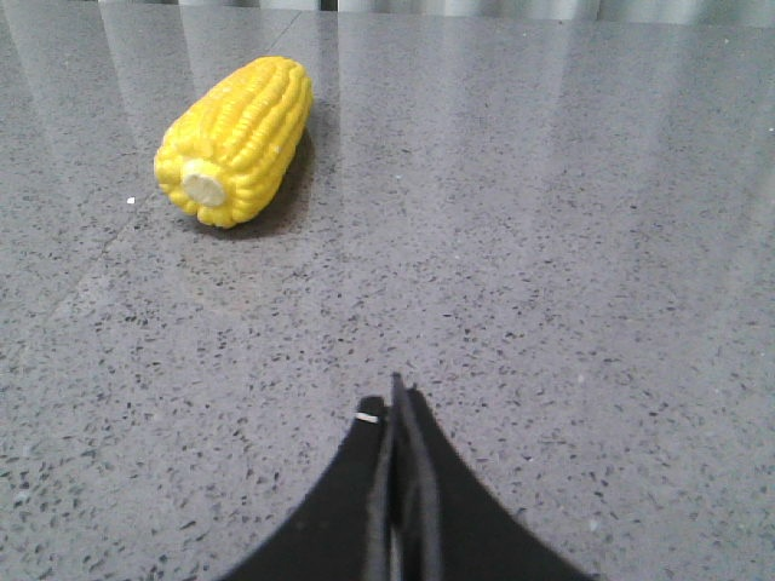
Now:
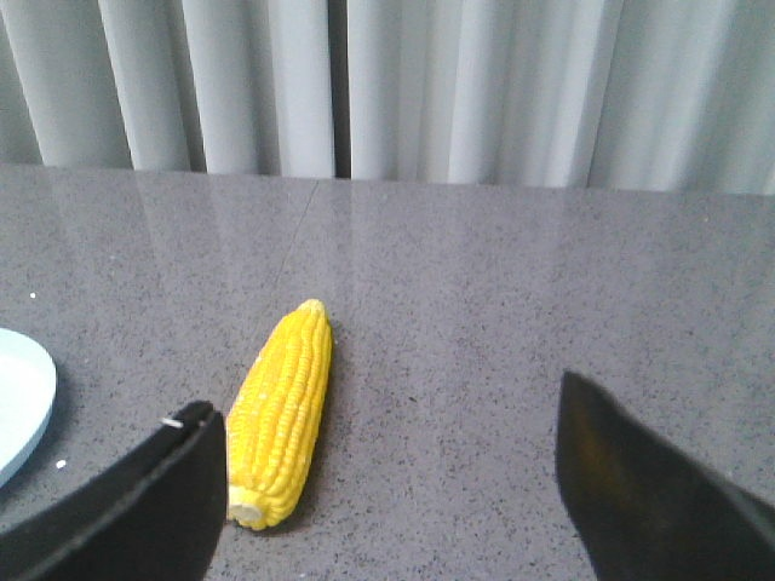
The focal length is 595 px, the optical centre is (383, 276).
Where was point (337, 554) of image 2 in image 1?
[316, 253]
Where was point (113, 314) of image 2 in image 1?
[63, 88]
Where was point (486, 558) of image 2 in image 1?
[492, 257]
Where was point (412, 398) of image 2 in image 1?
[405, 150]
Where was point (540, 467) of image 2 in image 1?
[554, 196]
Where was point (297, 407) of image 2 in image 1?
[269, 105]
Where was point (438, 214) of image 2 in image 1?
[434, 34]
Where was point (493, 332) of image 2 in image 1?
[497, 108]
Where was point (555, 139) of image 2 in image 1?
out of view
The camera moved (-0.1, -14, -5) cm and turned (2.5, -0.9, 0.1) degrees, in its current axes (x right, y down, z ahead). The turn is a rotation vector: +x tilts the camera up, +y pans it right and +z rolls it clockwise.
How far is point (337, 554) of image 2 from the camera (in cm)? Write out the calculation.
Match in image 1: (316, 253)
Lens distortion: small
With the camera's turn undone = (316, 253) rotated by (-2.5, 0.9, -0.1) degrees = (325, 279)
Parallax in y = 279 - 554 = -275 px
Pixels from centre = 279 - 276 = 3 px
Depth = (focal length * move down - pixels from centre * move ahead) / parallax = (595 * (-14) - 3 * (-5)) / (-275) = (-8330 - (-15)) / (-275) = -8315 / (-275) = 30.2 cm
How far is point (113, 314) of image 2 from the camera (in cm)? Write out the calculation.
Match in image 1: (63, 88)
Lens distortion: small
With the camera's turn undone = (63, 88) rotated by (-2.5, 0.9, -0.1) degrees = (79, 118)
Parallax in y = 118 - 314 = -196 px
Pixels from centre = 118 - 276 = -158 px
Depth = (focal length * move down - pixels from centre * move ahead) / parallax = (595 * (-14) - (-158) * (-5)) / (-196) = (-8330 - 790) / (-196) = -9120 / (-196) = 46.5 cm
